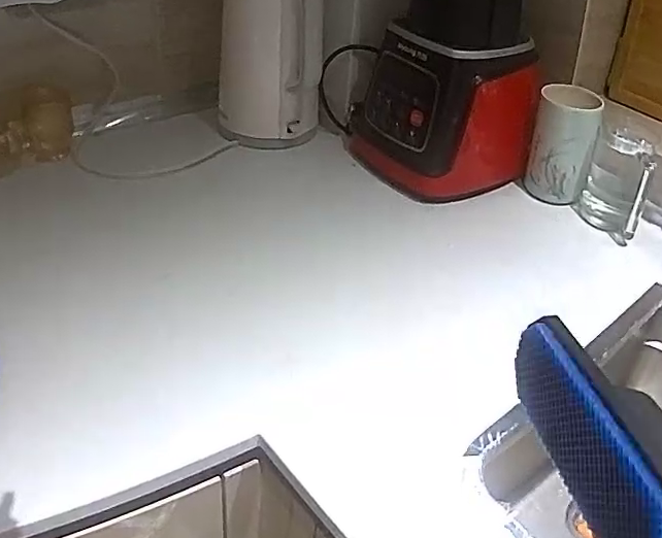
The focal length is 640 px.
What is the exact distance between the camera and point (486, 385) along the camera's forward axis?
21.75 inches

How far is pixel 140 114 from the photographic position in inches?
36.16

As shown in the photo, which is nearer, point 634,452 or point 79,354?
point 634,452

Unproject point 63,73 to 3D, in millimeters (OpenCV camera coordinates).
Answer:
(-376, -267, 806)

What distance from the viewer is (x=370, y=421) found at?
1.688ft

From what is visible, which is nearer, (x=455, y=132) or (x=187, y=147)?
(x=455, y=132)

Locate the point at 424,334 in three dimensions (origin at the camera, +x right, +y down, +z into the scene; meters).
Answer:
(0.089, 0.064, 0.603)

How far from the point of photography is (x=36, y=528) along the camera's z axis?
0.402 metres

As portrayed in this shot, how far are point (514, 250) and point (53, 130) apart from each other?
0.613 m

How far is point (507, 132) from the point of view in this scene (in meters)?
0.780

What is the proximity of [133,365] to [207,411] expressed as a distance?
3.30 inches

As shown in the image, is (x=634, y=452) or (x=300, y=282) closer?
(x=634, y=452)

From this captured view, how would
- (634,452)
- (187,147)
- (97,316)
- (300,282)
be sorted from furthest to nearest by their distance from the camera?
(187,147), (300,282), (97,316), (634,452)

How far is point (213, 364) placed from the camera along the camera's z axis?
1.800ft

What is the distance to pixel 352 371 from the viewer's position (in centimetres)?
55.7

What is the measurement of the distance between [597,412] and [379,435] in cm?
42.4

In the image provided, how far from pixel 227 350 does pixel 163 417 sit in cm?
9.5

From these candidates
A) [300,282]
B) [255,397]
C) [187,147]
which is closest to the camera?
[255,397]

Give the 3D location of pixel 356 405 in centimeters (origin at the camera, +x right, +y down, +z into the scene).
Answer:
(2.3, 11.5, 52.8)

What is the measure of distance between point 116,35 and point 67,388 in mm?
551

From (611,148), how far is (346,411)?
1.564 feet

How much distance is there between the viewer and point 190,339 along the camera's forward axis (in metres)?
0.569

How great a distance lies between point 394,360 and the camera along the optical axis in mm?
571
